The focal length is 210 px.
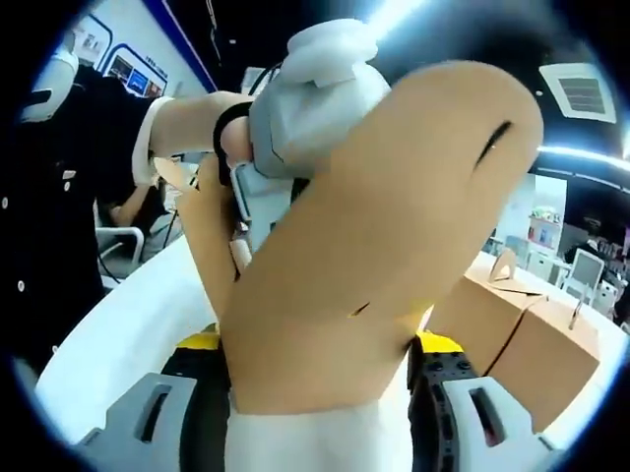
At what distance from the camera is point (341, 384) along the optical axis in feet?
0.308

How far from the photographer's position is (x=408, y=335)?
3.54 inches

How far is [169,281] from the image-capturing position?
21.2 cm

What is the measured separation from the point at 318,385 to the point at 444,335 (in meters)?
0.153

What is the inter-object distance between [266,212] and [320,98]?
5.9cm

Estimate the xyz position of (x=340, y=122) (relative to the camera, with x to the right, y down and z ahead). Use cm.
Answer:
(0.8, -4.5, 7.2)

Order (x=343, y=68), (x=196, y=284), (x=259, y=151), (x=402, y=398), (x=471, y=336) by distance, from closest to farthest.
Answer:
(x=343, y=68) → (x=259, y=151) → (x=402, y=398) → (x=471, y=336) → (x=196, y=284)

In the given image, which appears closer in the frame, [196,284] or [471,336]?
[471,336]

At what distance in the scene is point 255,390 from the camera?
8.4 cm

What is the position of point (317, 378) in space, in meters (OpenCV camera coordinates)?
(-0.001, 0.071, 0.088)

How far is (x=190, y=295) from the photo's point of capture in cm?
19.9

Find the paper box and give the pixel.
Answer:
(385, 256)

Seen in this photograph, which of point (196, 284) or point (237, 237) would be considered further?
point (196, 284)

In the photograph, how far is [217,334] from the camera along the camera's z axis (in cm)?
9.5

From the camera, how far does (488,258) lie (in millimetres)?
659

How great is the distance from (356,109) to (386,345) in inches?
4.22

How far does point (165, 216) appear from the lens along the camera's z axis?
0.816m

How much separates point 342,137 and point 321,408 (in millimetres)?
152
